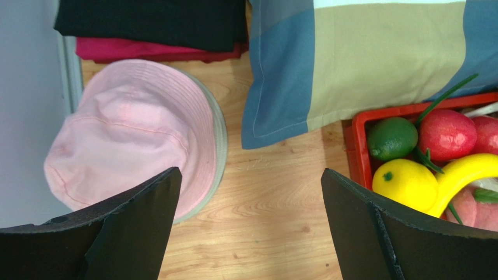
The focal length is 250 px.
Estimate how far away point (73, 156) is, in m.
0.27
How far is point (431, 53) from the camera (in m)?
0.32
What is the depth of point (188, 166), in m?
0.33
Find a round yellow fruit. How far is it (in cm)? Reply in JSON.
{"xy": [403, 182], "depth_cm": 32.9}
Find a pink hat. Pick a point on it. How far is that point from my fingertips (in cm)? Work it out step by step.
Where the fingertips would meet: pixel (251, 174), depth ≈ 14.9 cm
Pink hat: pixel (142, 128), depth ≈ 28.1 cm
Forward = object depth − fingertip depth = 28.1 − 14.9 = 13.2 cm
Right of the fingertips ≈ -12.2 cm
Down from the fingertips ≈ -3.4 cm
Straight-line distance = √(forward² + right² + down²) = √(13.2² + (-12.2)² + (-3.4)²) = 18.3 cm
